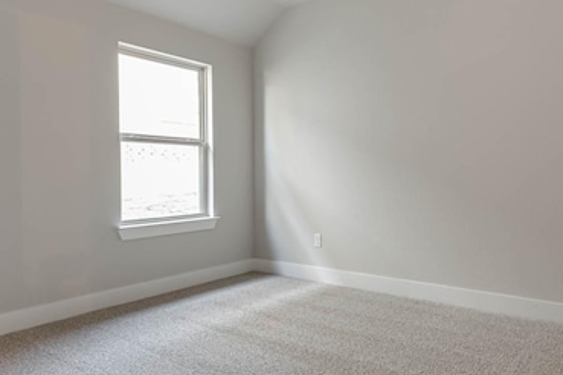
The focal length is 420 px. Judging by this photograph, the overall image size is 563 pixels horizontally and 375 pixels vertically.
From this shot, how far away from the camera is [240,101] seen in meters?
4.42

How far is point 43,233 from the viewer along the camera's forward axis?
329 cm

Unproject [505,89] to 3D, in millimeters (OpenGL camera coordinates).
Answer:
(1606, 705, -2743)

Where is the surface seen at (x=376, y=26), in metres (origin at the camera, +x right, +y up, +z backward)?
(0.82, 1.38, -3.46)

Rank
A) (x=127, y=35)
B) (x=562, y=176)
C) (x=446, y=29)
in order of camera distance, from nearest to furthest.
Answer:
(x=562, y=176) → (x=446, y=29) → (x=127, y=35)

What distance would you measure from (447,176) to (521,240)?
27.9 inches

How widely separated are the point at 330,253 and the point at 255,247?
0.99 metres

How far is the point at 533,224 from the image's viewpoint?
2.66 metres

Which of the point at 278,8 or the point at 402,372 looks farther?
the point at 278,8

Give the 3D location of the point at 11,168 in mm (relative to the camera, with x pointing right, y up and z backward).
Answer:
(-1706, 136, -3147)

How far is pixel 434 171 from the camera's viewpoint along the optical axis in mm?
3166

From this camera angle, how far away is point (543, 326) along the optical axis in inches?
99.3

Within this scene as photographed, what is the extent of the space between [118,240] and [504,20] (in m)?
3.38

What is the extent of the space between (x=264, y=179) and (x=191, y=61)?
4.32 ft

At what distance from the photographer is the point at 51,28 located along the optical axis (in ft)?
10.7

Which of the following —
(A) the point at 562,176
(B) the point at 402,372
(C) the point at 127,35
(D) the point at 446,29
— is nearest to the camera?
(B) the point at 402,372

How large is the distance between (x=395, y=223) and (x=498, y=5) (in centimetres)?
185

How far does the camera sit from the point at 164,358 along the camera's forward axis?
2.55 m

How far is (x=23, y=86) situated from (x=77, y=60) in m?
0.40

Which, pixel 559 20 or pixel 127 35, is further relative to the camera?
pixel 127 35

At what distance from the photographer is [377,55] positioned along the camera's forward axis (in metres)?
3.46

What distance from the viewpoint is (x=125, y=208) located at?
376cm

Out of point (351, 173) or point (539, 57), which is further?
point (351, 173)
